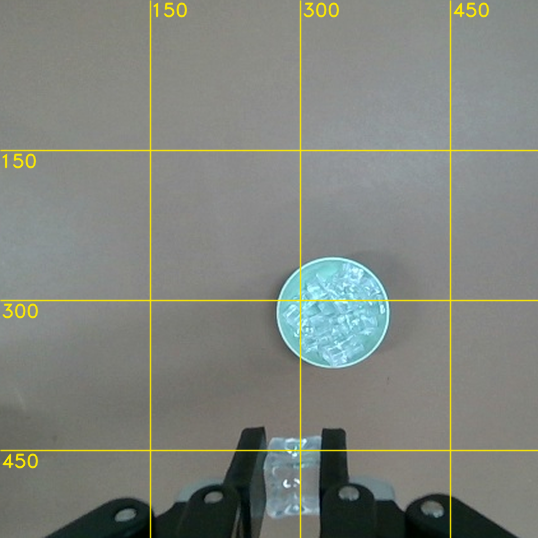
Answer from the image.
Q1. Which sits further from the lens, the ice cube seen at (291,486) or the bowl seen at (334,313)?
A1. Of the bowl seen at (334,313) and the ice cube seen at (291,486), the one with the larger depth is the bowl.

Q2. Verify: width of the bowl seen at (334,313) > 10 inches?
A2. No.

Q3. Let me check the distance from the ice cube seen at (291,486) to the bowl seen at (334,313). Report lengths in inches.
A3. A string stretched from the ice cube seen at (291,486) to the bowl seen at (334,313) would measure 17 inches.

